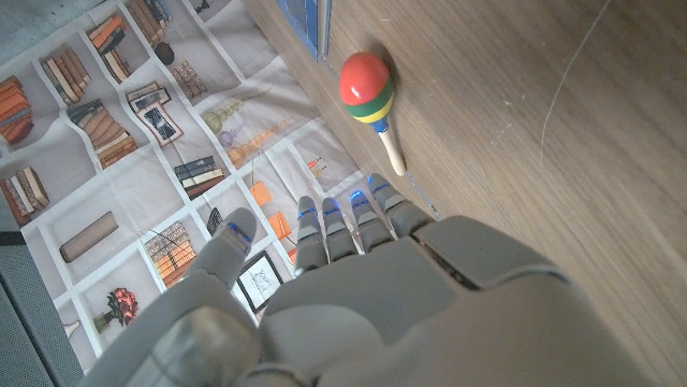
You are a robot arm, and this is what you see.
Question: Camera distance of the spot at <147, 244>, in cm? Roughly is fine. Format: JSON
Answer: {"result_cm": 62}

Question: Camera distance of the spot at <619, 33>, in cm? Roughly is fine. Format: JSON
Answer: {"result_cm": 10}

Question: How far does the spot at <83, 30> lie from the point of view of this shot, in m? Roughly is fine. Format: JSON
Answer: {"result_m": 0.73}

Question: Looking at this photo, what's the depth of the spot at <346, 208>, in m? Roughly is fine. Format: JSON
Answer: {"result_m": 0.63}

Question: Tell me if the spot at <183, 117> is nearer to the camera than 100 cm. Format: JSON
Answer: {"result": true}

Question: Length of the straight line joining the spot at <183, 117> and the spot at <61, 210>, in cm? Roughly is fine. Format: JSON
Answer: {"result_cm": 39}

